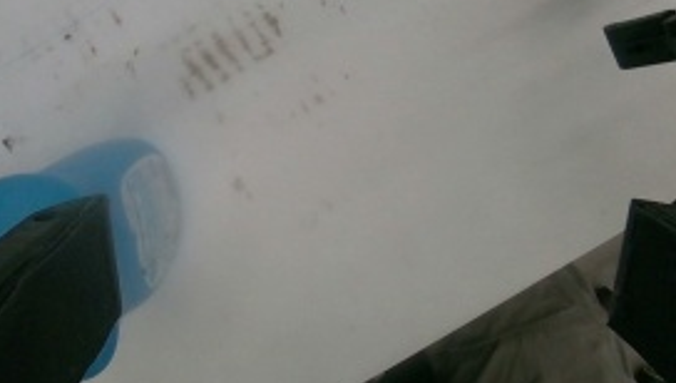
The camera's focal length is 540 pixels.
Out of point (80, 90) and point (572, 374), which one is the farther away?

point (572, 374)

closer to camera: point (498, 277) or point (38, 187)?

point (38, 187)

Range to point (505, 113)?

36.0 cm

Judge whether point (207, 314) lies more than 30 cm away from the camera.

yes

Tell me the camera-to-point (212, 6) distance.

32.4 cm

